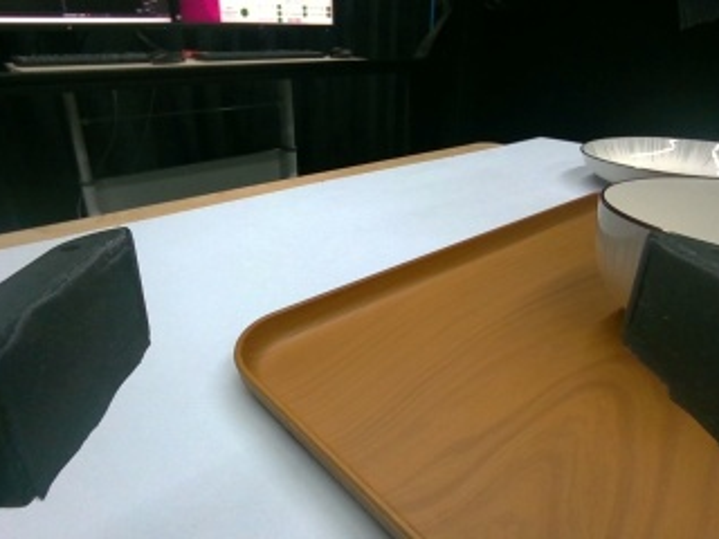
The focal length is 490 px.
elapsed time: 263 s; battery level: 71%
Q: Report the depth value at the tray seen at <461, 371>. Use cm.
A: roughly 21.1 cm
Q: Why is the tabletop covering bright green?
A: It isn't green; it's white.
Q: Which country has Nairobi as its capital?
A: Nairobi is the capital of Kenya.
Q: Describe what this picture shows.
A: A brown wood-grain tray and pale dark-rimmed dishes sit on a white-covered table between two dark gripper fingers, with lit screens and keyboards in the dim background.
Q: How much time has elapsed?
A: The elapsed time is 263 s.
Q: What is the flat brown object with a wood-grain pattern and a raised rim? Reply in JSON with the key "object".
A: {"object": "tray"}
